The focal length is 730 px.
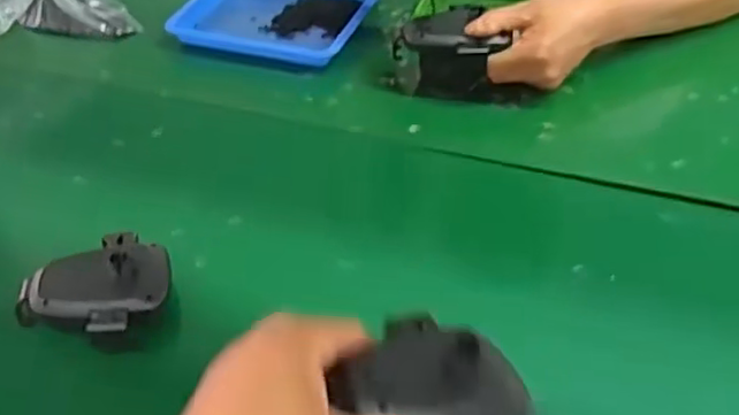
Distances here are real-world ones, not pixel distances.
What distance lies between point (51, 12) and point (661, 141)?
0.715 meters

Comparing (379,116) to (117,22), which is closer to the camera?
(379,116)

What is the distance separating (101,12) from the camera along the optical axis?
871 millimetres

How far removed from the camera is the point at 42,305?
50.9 cm

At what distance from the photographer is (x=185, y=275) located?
1.889 feet

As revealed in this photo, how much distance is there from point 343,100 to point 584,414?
1.197 feet

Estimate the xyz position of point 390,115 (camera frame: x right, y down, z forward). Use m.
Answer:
(0.020, -0.092, 0.732)

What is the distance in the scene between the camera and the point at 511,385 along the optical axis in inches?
15.91

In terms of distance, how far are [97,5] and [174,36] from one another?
0.125 metres

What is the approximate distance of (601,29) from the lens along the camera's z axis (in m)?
0.727

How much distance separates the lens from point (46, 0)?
0.870 metres

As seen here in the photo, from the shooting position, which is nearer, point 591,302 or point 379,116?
point 591,302

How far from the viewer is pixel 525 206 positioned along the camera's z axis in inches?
24.97

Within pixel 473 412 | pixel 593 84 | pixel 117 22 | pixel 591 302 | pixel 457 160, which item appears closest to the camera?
pixel 473 412

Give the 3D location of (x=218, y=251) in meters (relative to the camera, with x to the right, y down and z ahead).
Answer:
(-0.125, 0.036, 0.593)

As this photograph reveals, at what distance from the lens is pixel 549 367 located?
1.877 feet

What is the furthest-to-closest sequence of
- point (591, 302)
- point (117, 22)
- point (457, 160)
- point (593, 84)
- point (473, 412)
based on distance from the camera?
point (117, 22) > point (593, 84) > point (457, 160) > point (591, 302) > point (473, 412)

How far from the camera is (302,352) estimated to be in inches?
13.54

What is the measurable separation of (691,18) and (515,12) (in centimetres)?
22.3

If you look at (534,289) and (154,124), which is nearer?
(534,289)

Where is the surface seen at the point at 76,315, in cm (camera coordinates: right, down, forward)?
(-21.2, 7.9, 51.2)

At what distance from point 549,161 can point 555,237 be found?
3.67 inches

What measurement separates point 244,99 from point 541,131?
29.5cm
